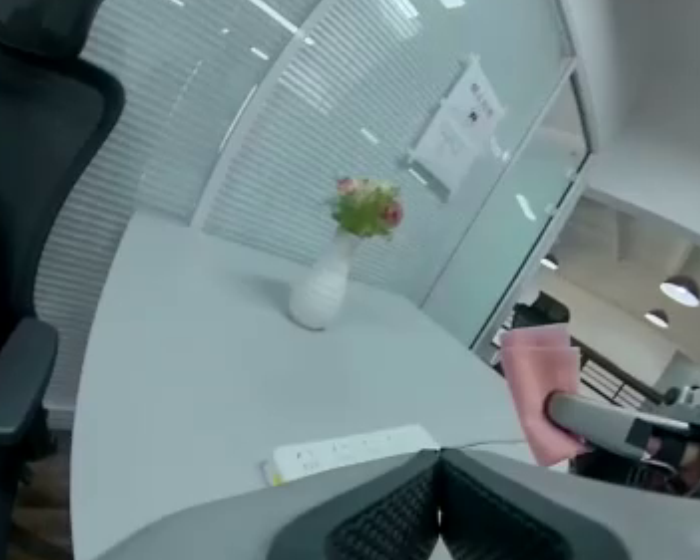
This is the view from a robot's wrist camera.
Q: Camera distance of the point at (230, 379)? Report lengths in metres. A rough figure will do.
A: It's about 0.38 metres away.
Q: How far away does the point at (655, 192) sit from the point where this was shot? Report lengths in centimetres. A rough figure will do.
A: The camera is 151 centimetres from the point at (655, 192).
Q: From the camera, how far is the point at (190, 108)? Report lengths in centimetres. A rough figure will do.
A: About 72 centimetres from the camera.
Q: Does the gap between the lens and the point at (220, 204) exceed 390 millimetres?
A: yes
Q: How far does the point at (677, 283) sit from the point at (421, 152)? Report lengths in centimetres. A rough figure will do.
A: 362 centimetres
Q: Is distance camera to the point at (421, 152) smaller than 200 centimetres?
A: yes
